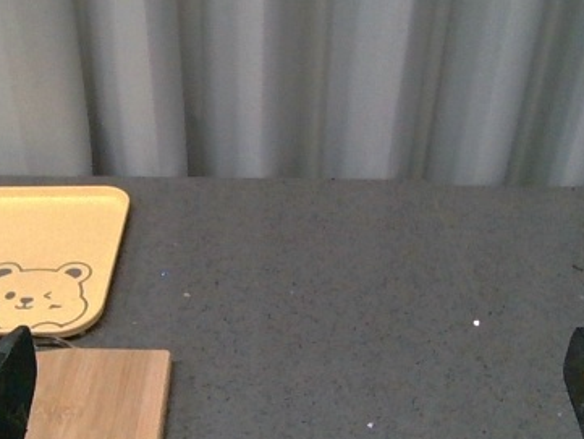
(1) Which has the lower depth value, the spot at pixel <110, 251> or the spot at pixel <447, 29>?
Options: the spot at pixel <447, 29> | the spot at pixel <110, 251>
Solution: the spot at pixel <110, 251>
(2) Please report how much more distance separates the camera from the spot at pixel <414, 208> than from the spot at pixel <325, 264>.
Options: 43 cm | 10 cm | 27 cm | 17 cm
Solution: 10 cm
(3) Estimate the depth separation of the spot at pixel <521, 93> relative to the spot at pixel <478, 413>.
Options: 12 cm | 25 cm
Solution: 25 cm
